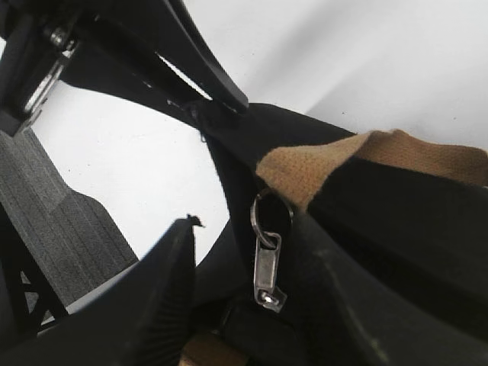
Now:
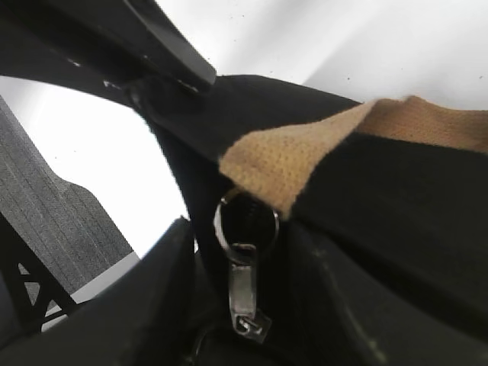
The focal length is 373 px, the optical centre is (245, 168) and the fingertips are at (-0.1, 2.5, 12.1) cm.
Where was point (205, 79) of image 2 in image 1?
[242, 104]
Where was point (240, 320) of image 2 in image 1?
[262, 293]
